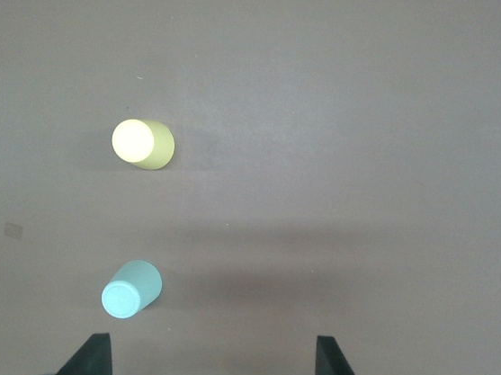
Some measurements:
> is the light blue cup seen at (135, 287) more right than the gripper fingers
No
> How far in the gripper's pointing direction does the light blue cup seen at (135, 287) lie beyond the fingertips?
~322 millimetres
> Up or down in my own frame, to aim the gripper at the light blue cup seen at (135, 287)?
Down
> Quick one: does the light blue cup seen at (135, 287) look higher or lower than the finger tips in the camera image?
Higher
